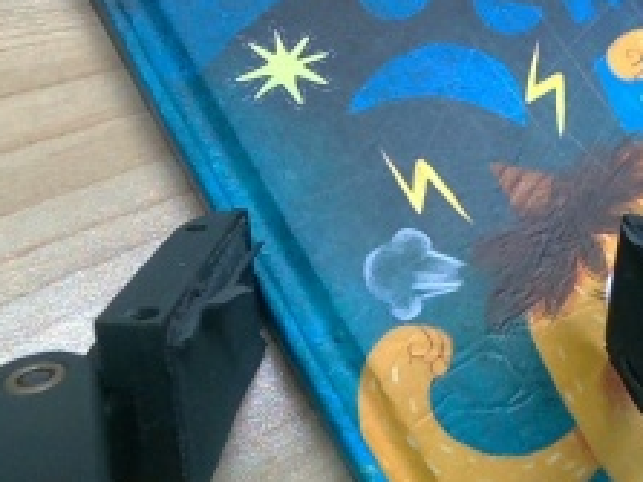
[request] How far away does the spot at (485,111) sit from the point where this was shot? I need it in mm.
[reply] 120 mm
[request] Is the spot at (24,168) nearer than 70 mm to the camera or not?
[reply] no
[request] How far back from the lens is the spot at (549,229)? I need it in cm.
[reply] 10.7 cm
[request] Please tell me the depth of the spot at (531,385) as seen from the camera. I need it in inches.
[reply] 4.0 in
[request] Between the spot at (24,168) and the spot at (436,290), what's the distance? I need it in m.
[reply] 0.074 m
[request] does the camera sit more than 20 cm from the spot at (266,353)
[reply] no
